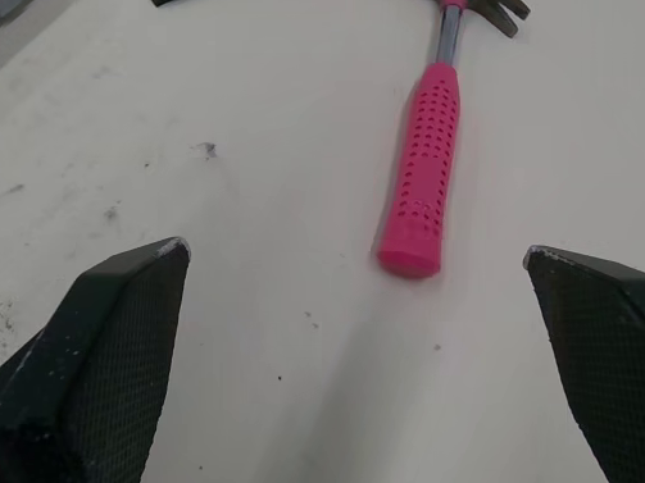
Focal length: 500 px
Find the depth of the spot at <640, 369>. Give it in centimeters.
6.8 cm
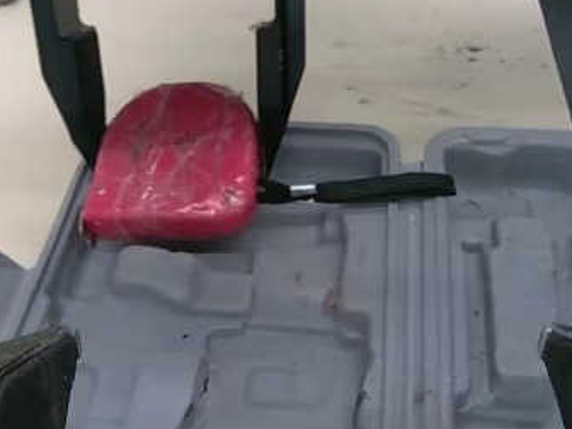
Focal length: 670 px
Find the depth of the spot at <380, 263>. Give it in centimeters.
22.3 cm
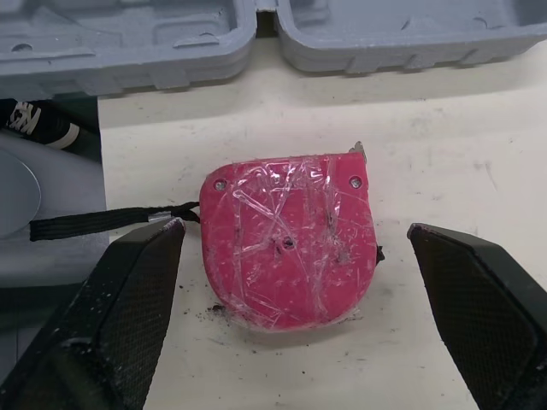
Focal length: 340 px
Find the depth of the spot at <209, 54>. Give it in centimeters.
10.9 cm
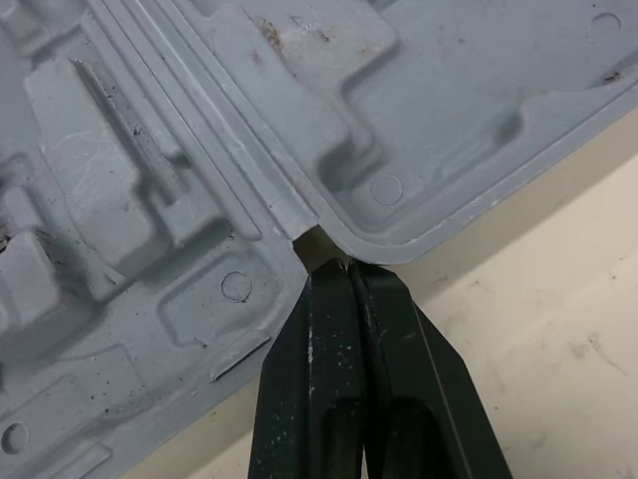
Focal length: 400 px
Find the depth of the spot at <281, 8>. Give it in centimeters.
11.3 cm
